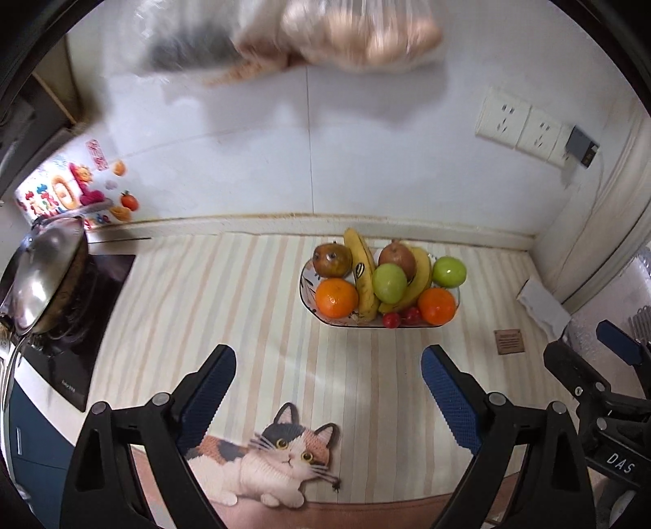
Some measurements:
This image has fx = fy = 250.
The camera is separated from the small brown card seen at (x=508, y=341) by 36.8 cm.
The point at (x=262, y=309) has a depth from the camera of 41.3 cm.
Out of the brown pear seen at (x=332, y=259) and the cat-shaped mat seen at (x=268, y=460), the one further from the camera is the brown pear.
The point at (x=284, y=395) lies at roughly 33.2 cm from the camera.
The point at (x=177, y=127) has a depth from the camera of 31.0 cm.
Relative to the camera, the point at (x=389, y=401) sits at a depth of 32.4 cm.
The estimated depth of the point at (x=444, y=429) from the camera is 29.3 cm.
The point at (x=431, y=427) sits 29.7 cm from the camera.
